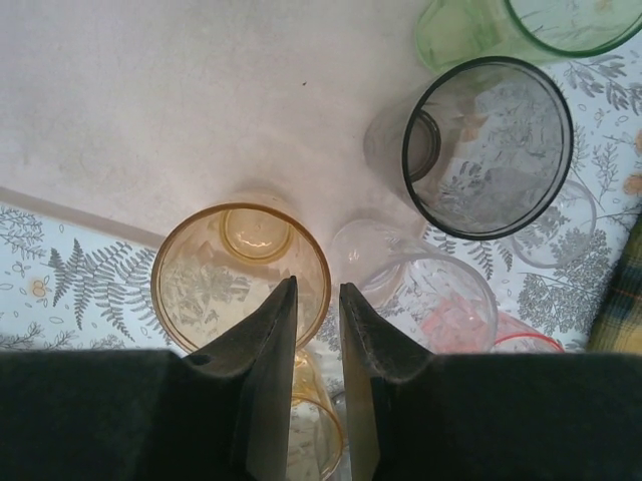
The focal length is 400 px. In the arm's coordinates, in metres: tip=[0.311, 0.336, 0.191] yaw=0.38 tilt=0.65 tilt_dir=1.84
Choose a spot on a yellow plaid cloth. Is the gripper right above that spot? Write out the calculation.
Yellow plaid cloth: pixel (616, 331)
Where the gripper would land: (313, 262)
Offset right in the picture ≈ 0.283 m
Offset up in the picture ≈ -0.108 m
Picture right, in the arm's axes = (cos(yaw), sin(yaw)) = (cos(0.38), sin(0.38)) = (0.929, 0.371)
Picture up, in the arm's axes = (-sin(yaw), cos(yaw)) = (-0.371, 0.929)
Move = offset right × picture right + offset up × picture up = 0.283 × (0.929, 0.371) + (-0.108) × (-0.371, 0.929) = (0.303, 0.005) m
Goal = tip + move = (0.311, 0.336) + (0.303, 0.005) = (0.614, 0.341) m
Length of the move = √(0.303² + 0.005²) = 0.303 m
Lined up (within 0.02 m)? 0.303 ≥ 0.02, so no
